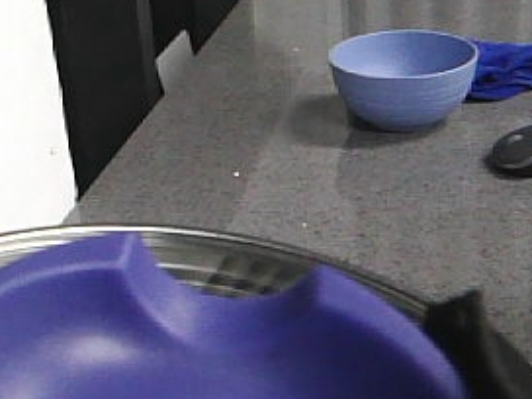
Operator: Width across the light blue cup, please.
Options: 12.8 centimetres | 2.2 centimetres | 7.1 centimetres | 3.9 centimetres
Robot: 12.8 centimetres
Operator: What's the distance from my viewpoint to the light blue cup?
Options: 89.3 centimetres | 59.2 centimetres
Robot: 89.3 centimetres
